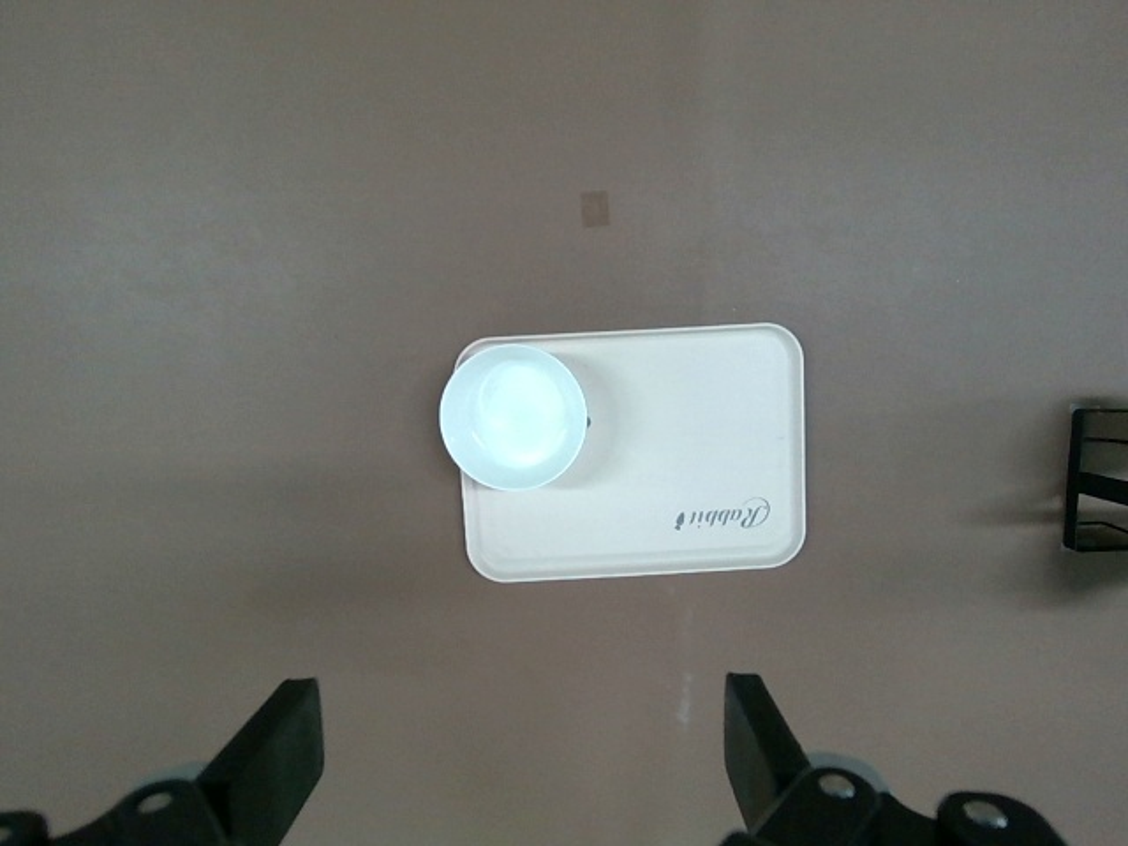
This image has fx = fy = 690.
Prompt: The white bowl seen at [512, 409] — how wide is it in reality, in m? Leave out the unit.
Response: 0.119

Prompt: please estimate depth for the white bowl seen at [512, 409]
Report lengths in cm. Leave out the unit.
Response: 59.1

